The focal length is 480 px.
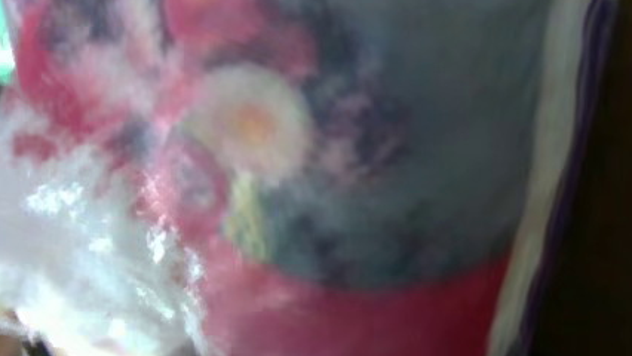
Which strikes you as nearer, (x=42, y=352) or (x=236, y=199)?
(x=236, y=199)

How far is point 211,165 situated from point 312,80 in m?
0.020

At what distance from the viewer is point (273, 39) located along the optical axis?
0.222 ft

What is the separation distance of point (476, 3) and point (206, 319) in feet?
0.197

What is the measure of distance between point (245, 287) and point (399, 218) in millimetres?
25

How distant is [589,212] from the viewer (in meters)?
0.078

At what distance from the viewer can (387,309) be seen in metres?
0.067

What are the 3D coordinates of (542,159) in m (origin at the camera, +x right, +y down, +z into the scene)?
(0.034, -0.003, 0.069)

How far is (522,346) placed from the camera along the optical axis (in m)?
0.079

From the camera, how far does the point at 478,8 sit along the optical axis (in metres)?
0.062

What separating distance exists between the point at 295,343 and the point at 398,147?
0.032 meters

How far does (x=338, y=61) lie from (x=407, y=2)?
0.038 ft

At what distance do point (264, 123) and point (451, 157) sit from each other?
0.087 feet

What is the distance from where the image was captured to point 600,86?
0.073 meters

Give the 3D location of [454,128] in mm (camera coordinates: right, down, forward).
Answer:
(19, -7, 64)

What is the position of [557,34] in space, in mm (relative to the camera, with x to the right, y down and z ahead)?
(34, -20, 65)

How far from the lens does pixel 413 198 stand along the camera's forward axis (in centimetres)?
6.5

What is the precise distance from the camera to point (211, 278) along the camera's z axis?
0.243 ft

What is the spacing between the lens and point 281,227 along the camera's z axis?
69 millimetres

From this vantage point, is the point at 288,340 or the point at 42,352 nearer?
the point at 288,340

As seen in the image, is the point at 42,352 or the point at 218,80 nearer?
the point at 218,80
